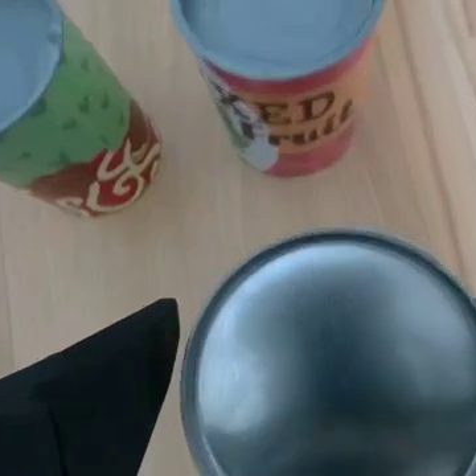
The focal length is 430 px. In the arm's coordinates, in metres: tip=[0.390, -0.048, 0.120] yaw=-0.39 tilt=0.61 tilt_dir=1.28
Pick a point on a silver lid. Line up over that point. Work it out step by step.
Silver lid: at (341, 351)
Where the gripper would land: (330, 312)
Offset right in the image ≈ 0.002 m
Offset up in the image ≈ -0.009 m
Image right, in the arm's axes = (cos(yaw), sin(yaw)) = (cos(-0.39), sin(-0.39)) = (0.925, -0.380)
Image up, in the arm's axes = (-sin(yaw), cos(yaw)) = (0.380, 0.925)
Move = offset right * image right + offset up * image up = 0.002 * (0.925, -0.380) + (-0.009) * (0.380, 0.925) = (-0.002, -0.009) m
Target = tip + move = (0.390, -0.048) + (-0.002, -0.009) = (0.388, -0.057) m
Distance to move = sqrt((-0.002)^2 + (-0.009)^2) = 0.009 m
Lined up before moving (within 0.02 m)? 0.009 < 0.02, so yes
